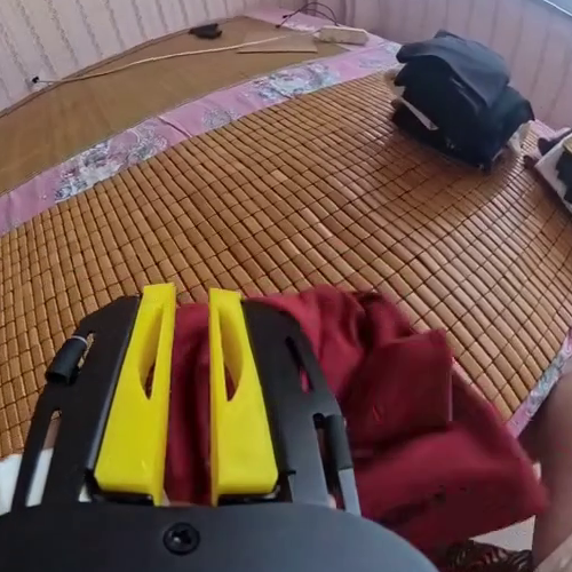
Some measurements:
range to the point at (343, 54)	95.1 cm
the point at (418, 58) z distance from camera	50.5 cm
the point at (416, 106) distance to camera	59.2 cm
the point at (416, 106) ↔ the point at (359, 65) distance	44.6 cm
the point at (359, 65) depth	89.6 cm
